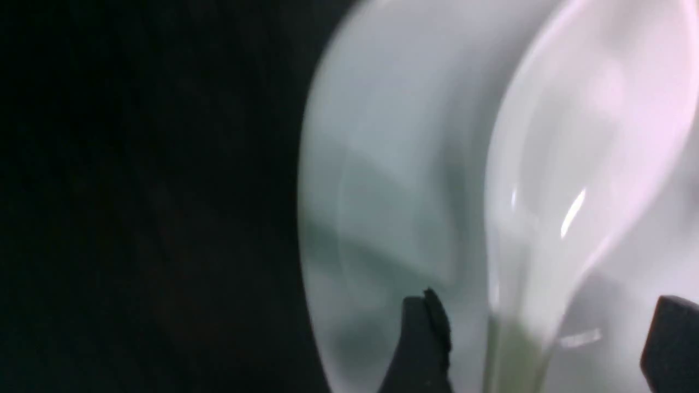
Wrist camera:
The spot at (132,364) sits 16.5 cm from the camera.
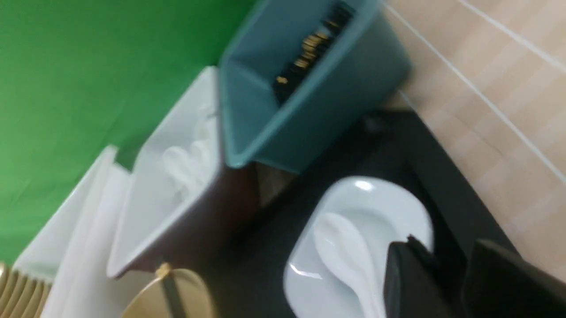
The spot at (189,244) sits 51.0 cm from the camera.
